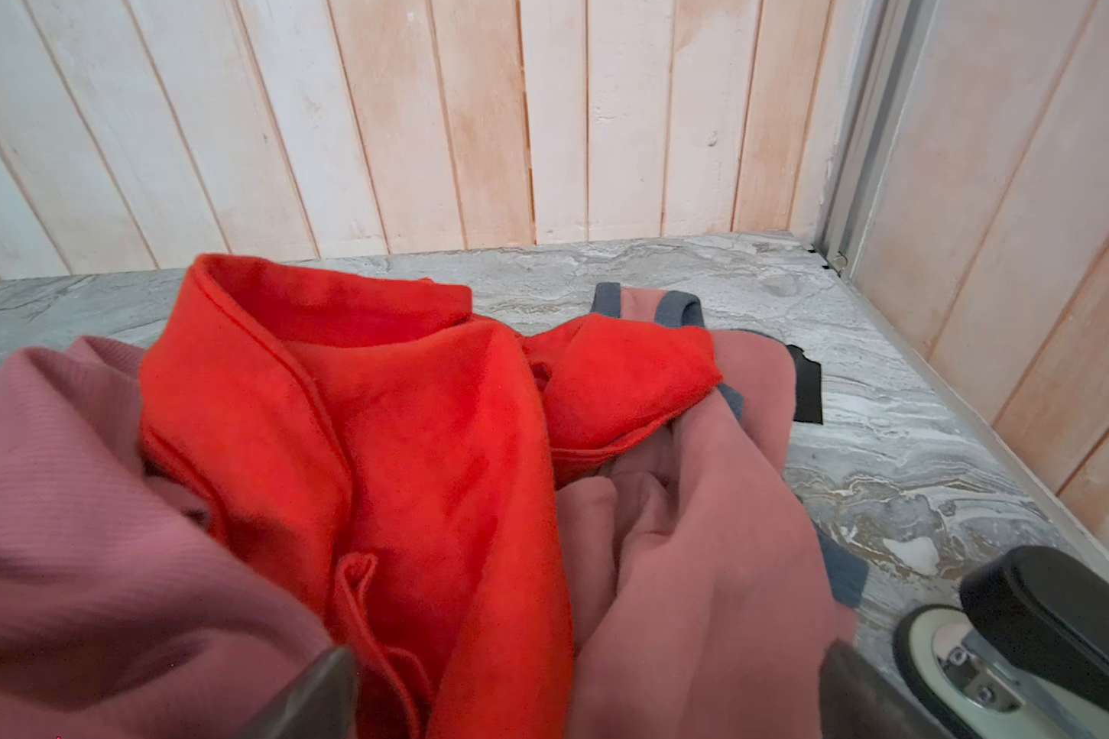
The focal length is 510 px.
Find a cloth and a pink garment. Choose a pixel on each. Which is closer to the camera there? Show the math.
Cloth: pixel (372, 429), depth ≈ 15.5 cm
Pink garment: pixel (92, 646), depth ≈ 9.5 cm
Comparison: 9.5 < 15.5
Answer: pink garment
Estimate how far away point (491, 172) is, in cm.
44.4
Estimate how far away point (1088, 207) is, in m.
0.278
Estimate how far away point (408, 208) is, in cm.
45.6
